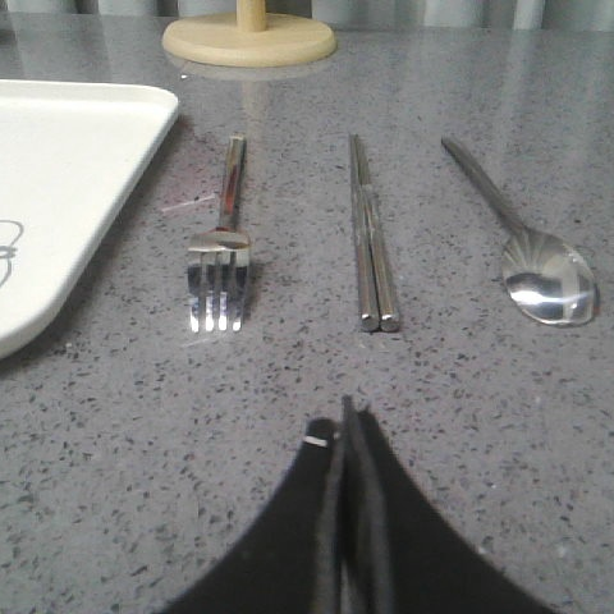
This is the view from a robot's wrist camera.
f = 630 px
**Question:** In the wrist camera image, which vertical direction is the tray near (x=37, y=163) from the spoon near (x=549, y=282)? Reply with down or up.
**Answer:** up

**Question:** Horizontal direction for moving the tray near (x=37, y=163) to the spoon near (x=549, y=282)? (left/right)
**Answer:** right

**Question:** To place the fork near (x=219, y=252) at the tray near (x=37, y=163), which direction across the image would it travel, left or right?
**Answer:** left

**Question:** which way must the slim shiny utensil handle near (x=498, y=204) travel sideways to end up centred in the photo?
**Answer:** left

